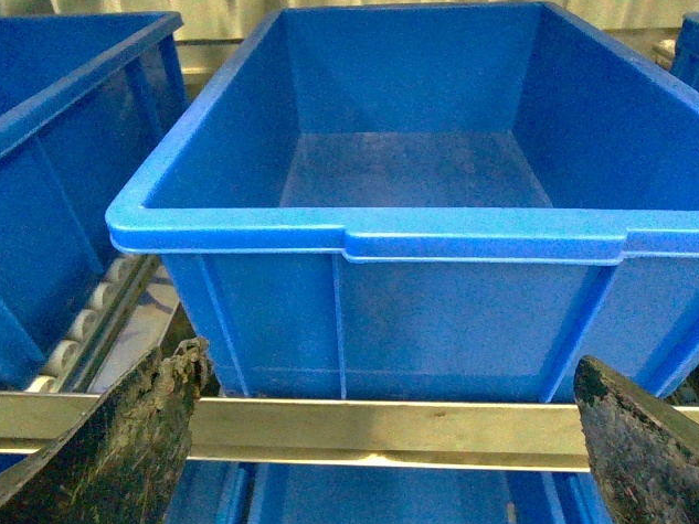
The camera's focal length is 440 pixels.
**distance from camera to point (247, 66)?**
Approx. 399 mm

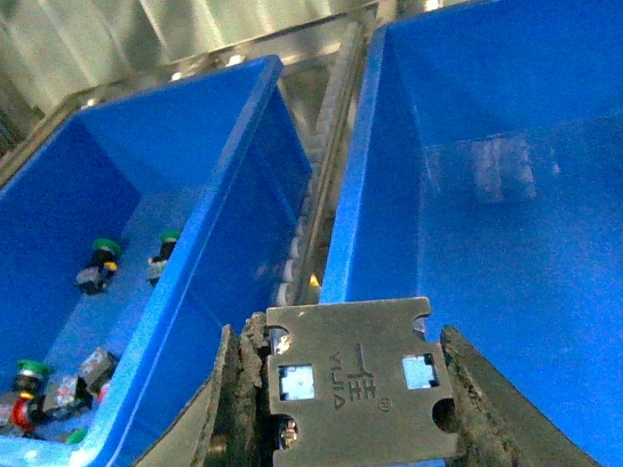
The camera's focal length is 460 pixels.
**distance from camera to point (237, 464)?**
Approx. 66 mm

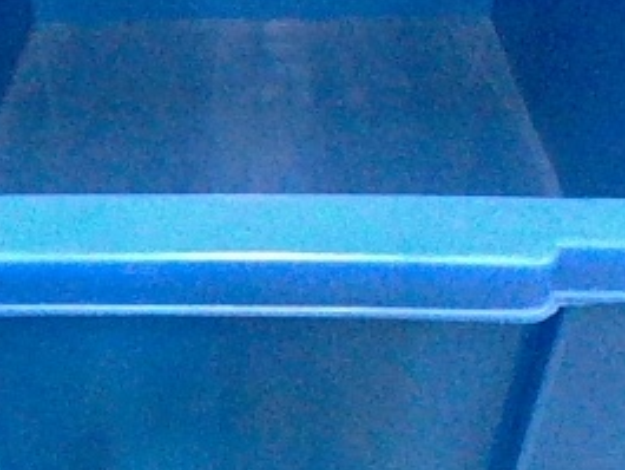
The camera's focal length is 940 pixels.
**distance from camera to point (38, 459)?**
Approx. 229 mm

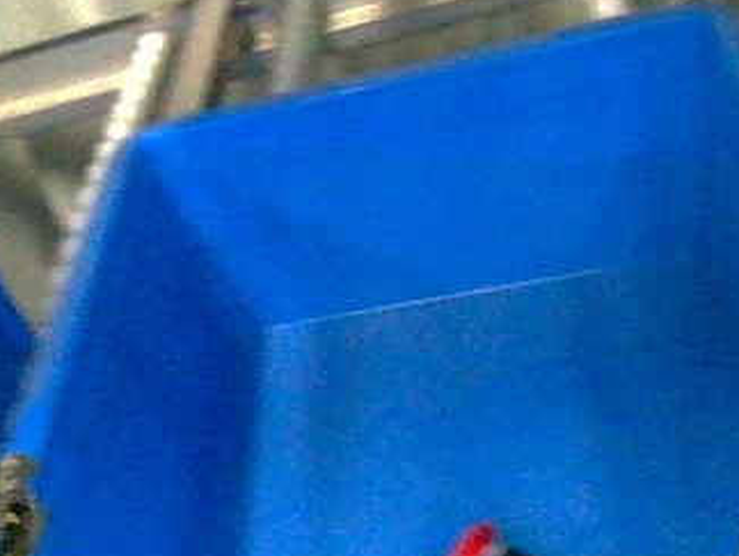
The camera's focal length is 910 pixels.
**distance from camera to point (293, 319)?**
Approx. 624 mm

